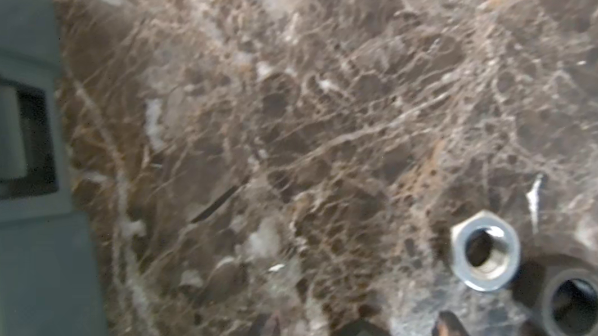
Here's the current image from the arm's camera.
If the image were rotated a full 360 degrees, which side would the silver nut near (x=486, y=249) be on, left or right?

right

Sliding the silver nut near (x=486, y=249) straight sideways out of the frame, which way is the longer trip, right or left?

left

